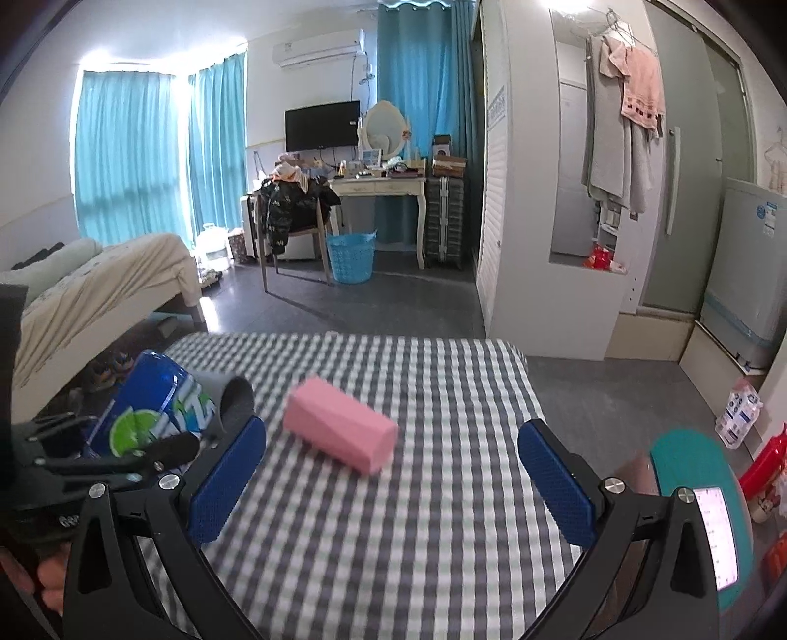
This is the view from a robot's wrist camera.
<question>Calculate the distance from the pink cup at <340, 431> to the grey cup at <236, 399>.</question>
<answer>14.6 cm</answer>
<question>How long is the pink cup at <340, 431> please?</question>
<answer>11.0 cm</answer>
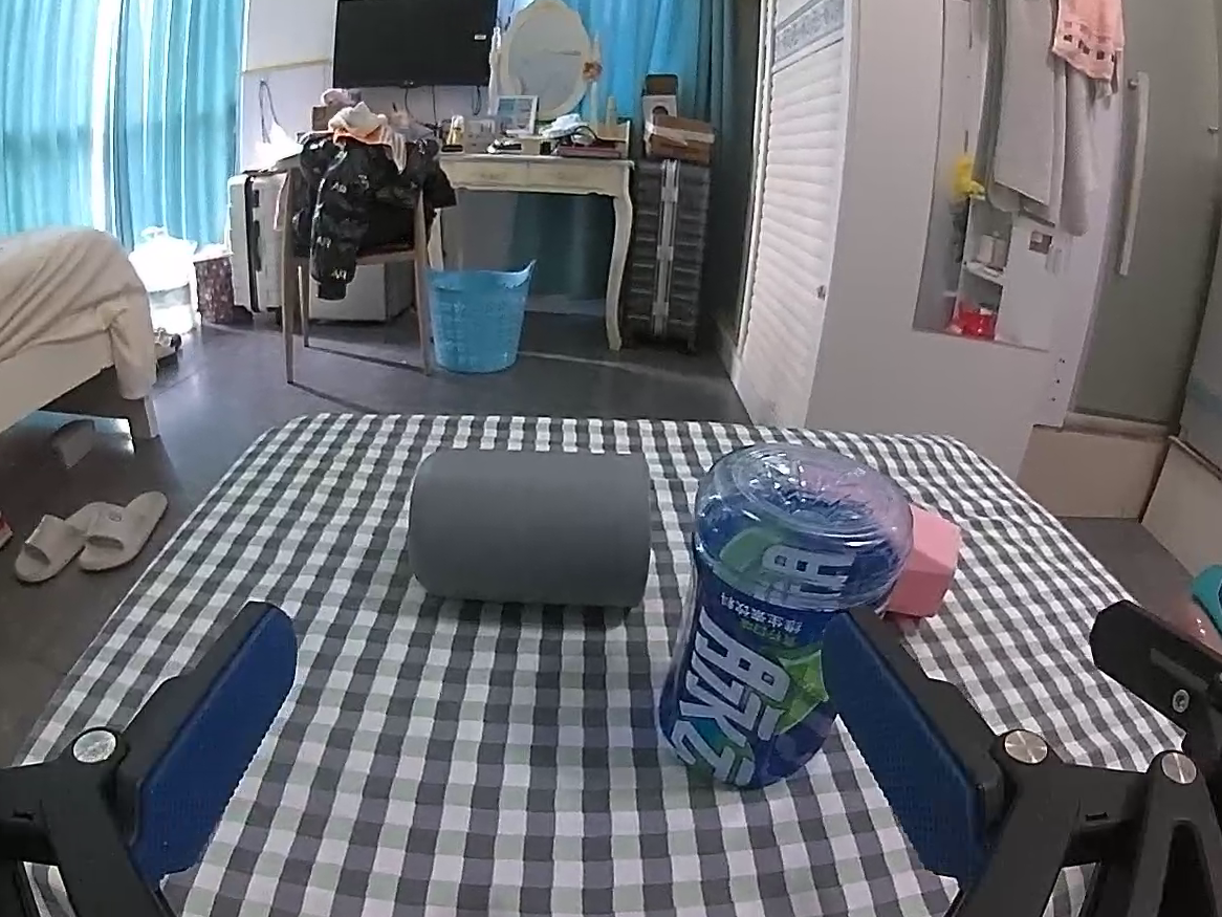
<question>Calculate the distance from the grey cup at <529, 528> to the checked tablecloth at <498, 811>.</question>
<answer>11.4 cm</answer>
<question>How long is the grey cup please?</question>
<answer>10.2 cm</answer>
